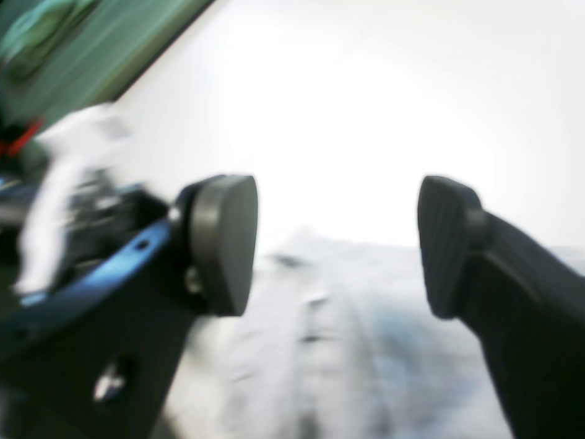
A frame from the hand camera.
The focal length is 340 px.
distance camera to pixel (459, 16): 0.311 meters
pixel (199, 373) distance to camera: 0.287 meters
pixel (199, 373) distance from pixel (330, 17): 0.398 meters
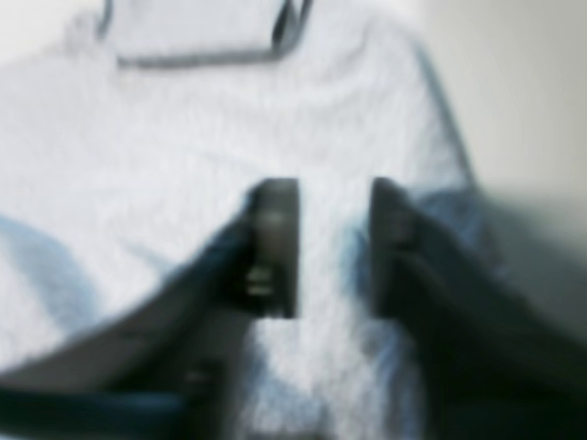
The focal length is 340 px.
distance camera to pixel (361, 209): 0.147 meters
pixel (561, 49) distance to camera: 0.138 meters
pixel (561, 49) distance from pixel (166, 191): 0.217 meters
